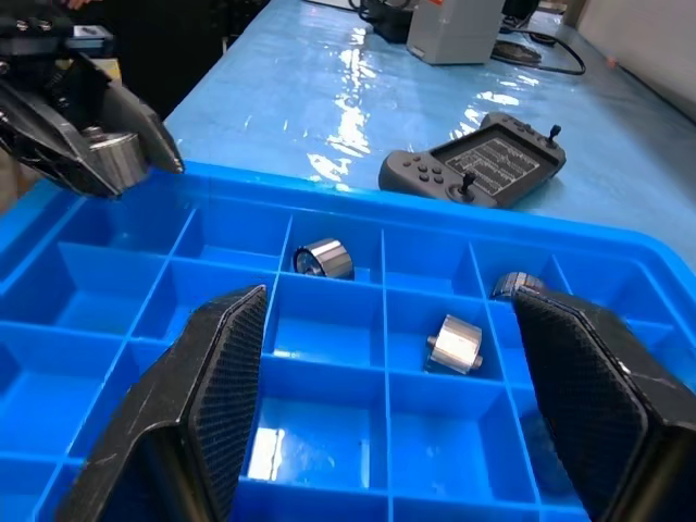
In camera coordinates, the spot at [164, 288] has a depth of 19.6 centimeters.
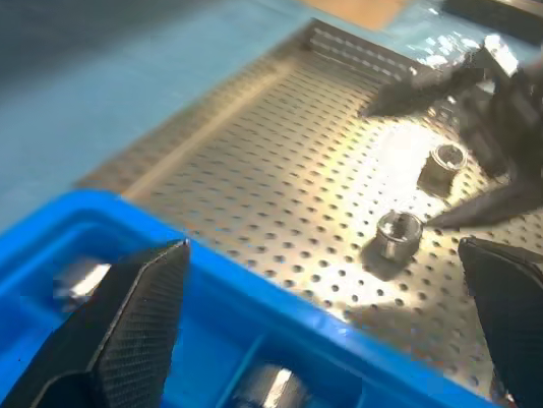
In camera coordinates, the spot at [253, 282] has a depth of 20.3 centimeters.
